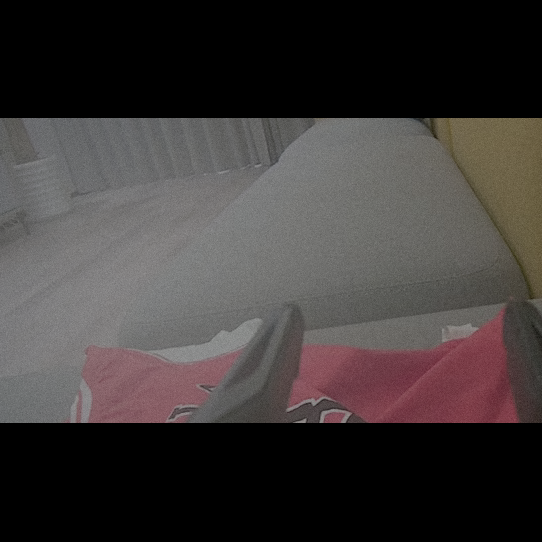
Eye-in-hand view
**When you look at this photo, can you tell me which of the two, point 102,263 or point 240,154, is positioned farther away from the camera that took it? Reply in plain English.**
Comparing how far point 102,263 and point 240,154 are from the camera, the farther is point 240,154.

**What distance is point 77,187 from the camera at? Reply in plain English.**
Looking through the camera, point 77,187 is about 4.27 m away.

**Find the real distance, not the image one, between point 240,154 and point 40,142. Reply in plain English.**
Straight-line distance, point 240,154 to point 40,142: 1.33 m.

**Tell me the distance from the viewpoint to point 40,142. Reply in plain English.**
The camera sees point 40,142 at a depth of 3.89 m.

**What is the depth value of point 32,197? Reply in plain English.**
From the viewpoint of this photo, point 32,197 is 3.42 m away.

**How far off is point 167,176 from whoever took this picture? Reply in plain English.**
The depth at point 167,176 is 4.08 m.

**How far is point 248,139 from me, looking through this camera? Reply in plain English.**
Relative to the camera, point 248,139 sits at a depth of 3.81 m.

